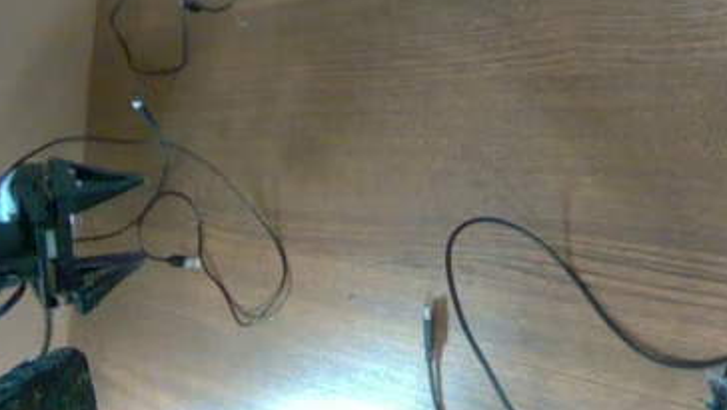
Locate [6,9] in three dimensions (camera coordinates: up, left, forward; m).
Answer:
(0.276, 0.499, 0.924)

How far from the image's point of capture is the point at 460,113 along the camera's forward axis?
563 millimetres

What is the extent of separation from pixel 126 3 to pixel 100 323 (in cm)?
46.7

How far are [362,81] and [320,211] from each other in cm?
14.1

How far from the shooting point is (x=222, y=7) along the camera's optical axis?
801 mm

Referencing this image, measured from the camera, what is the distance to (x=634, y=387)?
1.512 ft

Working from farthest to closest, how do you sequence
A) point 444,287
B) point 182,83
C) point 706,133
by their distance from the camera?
point 182,83 → point 444,287 → point 706,133

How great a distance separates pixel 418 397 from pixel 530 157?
23.8 cm

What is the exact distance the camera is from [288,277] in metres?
0.711

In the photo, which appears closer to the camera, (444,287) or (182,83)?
(444,287)

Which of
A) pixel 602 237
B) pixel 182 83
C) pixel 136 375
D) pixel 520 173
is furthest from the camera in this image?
pixel 136 375

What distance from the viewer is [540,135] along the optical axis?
0.510 m

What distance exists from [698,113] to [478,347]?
0.256 metres

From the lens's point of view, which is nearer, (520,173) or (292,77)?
(520,173)

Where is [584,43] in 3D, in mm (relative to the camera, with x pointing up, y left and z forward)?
(125, -172, 485)

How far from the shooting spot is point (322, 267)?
0.675 meters

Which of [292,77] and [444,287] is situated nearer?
[444,287]

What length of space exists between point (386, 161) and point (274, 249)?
0.599ft

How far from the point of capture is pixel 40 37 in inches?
37.81

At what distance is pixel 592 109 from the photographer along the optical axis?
1.579 ft

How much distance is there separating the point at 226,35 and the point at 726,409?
30.41 inches

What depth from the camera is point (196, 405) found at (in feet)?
2.679

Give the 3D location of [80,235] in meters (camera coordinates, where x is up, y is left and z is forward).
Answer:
(-0.044, 0.428, 1.027)
